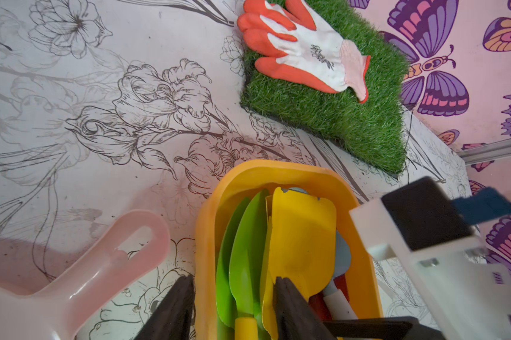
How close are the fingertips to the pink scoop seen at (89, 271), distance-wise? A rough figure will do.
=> about 3 inches
